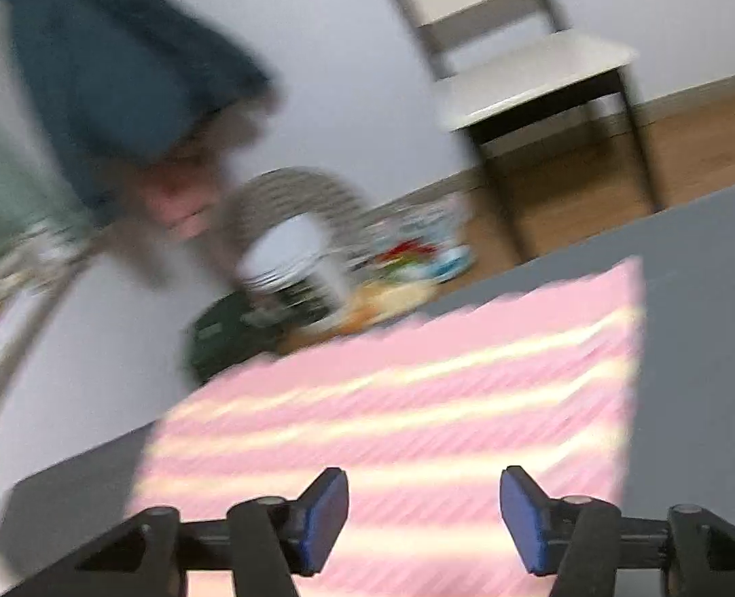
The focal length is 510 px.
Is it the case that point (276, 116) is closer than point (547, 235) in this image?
No

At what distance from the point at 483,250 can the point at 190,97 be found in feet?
2.775

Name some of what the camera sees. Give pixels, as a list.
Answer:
- chair [519,45]

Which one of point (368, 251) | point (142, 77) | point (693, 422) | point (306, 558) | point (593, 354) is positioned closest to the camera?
point (306, 558)

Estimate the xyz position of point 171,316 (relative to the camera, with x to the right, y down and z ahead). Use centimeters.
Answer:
(-60.4, 4.2, 147.3)

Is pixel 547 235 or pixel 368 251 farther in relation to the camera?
pixel 368 251

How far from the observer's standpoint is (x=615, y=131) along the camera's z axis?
1321 millimetres

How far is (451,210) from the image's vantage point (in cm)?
138.1

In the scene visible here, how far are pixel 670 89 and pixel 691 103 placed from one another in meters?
0.086

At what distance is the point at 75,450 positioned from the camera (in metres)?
0.987

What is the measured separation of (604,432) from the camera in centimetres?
25.4

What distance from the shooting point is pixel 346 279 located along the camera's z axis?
1.366m

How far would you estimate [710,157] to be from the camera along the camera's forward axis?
104.7 cm

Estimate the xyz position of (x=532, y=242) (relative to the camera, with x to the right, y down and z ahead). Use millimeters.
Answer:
(397, -143, 1181)

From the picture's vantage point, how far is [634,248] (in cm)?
36.4

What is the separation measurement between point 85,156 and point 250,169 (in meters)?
0.629

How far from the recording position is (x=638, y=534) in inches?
3.17

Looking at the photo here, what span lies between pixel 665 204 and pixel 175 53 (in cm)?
125.9
